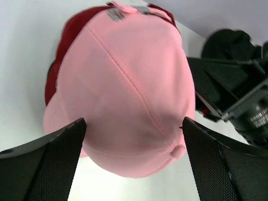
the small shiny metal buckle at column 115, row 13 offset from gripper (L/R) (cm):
left 2
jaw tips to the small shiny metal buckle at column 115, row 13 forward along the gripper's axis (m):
0.08
